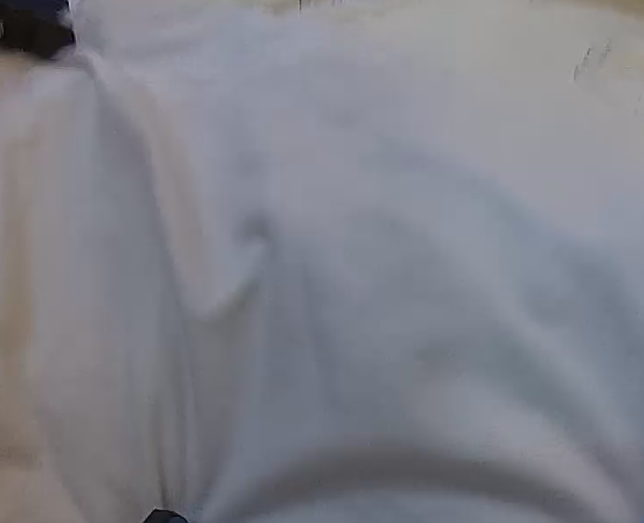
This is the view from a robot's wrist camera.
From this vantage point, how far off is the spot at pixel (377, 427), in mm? 109 millimeters.
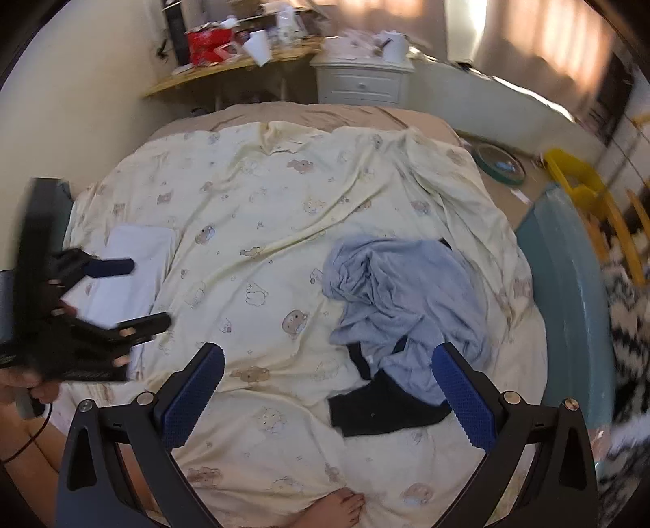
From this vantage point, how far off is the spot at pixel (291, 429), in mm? 373 millimeters.
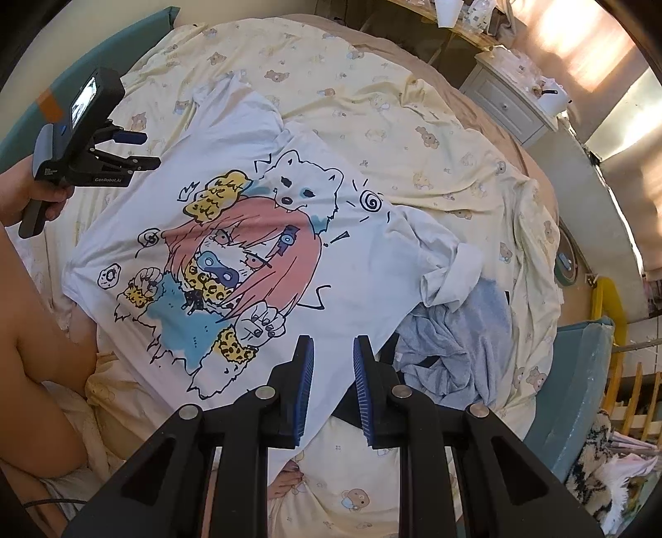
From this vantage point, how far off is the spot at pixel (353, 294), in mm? 398 millimeters.
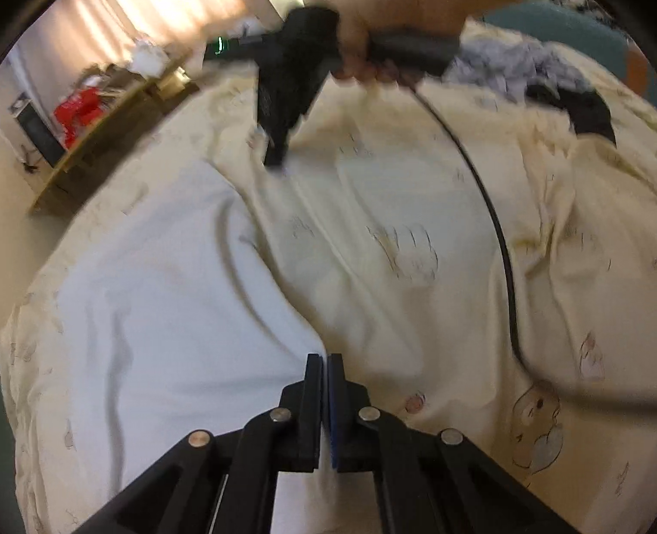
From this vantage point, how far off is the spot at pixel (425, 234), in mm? 153 millimeters.
